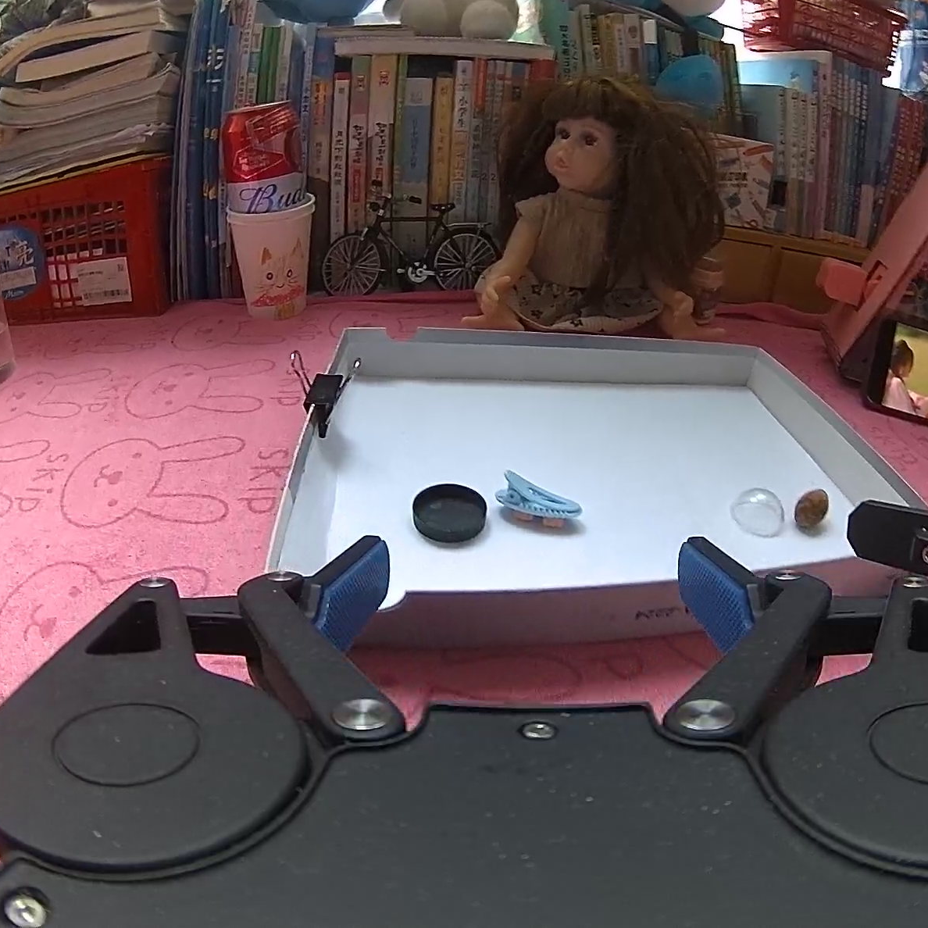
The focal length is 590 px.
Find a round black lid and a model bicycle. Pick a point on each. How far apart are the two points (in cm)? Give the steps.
Round black lid: at (447, 513), depth ≈ 26.1 cm
Model bicycle: at (461, 252), depth ≈ 54.3 cm
Gap in the image plane ≈ 19.8 cm
Depth gap = 54.3 − 26.1 = 28.2 cm
Straight-line distance = √(gap in the image plane² + depth gap²) = √(19.8² + 28.2²) = 34.5 cm
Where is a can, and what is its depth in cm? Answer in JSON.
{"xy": [261, 143], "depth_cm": 38.2}
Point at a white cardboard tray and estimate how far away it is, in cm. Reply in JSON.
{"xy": [651, 432], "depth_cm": 35.7}
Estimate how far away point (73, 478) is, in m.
0.242
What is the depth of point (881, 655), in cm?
6.6
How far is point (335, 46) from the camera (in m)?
0.434
